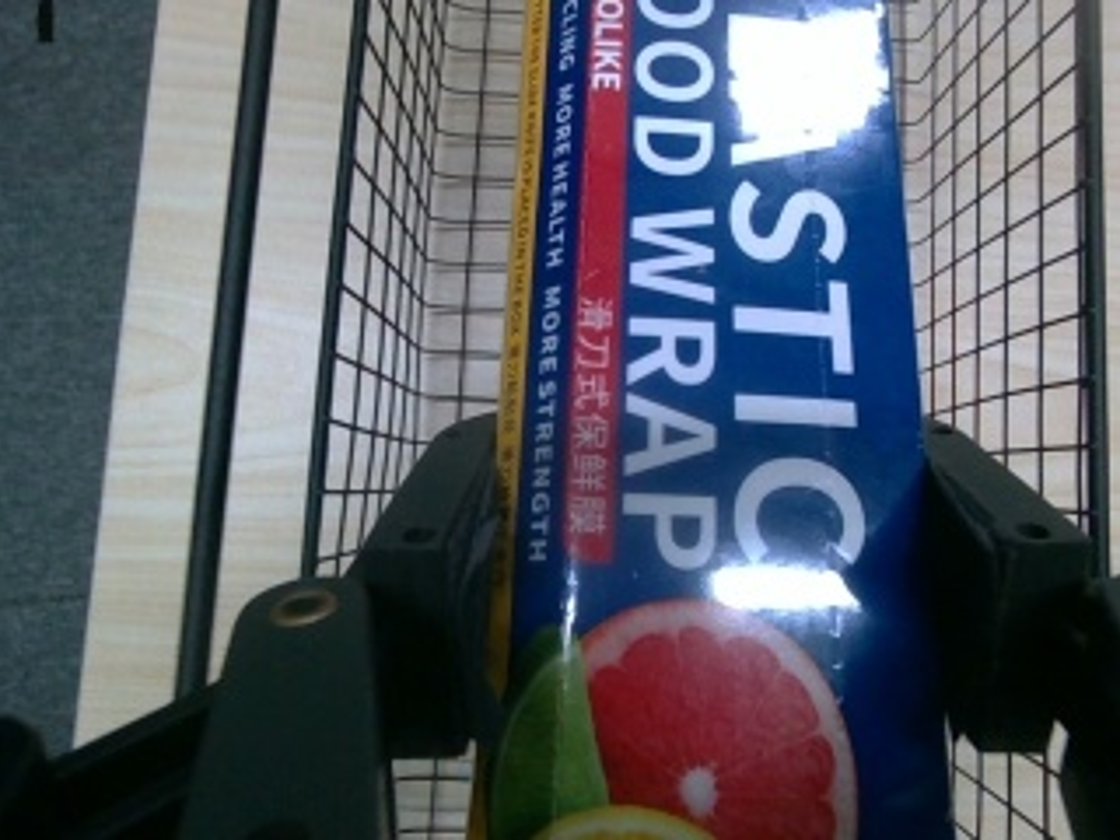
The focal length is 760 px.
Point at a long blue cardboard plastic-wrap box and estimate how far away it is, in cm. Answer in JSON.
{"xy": [715, 656], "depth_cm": 7.7}
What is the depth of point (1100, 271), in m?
0.149
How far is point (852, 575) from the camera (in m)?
0.081
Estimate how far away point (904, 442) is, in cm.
8.5
